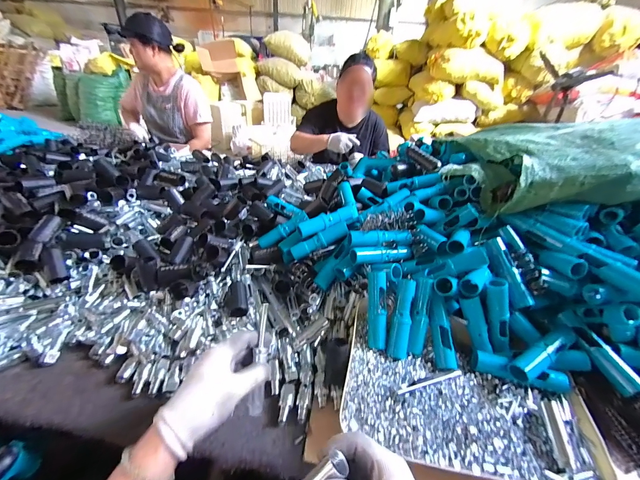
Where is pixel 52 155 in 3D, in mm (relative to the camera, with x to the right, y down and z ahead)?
(-840, -266, 869)

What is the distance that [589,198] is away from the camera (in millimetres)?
474

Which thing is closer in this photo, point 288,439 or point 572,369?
point 288,439

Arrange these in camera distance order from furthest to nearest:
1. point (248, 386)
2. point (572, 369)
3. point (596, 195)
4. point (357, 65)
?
point (357, 65) → point (596, 195) → point (572, 369) → point (248, 386)

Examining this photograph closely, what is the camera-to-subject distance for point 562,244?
0.46 metres

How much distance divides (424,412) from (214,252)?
0.47m

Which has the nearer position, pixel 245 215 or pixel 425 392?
pixel 425 392

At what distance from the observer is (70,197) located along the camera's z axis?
1.939ft

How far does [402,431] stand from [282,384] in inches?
7.20

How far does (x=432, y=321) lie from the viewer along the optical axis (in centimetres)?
44.9

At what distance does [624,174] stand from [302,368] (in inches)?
23.61

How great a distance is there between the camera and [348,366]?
0.41m

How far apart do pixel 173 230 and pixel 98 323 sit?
0.22m

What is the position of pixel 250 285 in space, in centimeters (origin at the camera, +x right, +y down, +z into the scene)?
(-14.0, 9.0, 55.6)

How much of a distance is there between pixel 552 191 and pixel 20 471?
949 mm

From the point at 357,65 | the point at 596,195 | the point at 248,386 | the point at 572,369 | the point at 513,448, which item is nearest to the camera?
the point at 248,386

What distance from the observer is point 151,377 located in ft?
1.40

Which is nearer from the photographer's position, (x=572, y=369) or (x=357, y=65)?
(x=572, y=369)

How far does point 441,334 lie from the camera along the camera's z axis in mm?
443

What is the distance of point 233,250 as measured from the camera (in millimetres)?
621

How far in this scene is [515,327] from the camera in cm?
44.9

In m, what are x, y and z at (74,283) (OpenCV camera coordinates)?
(-0.474, 0.083, 0.534)

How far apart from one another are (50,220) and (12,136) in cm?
66.3
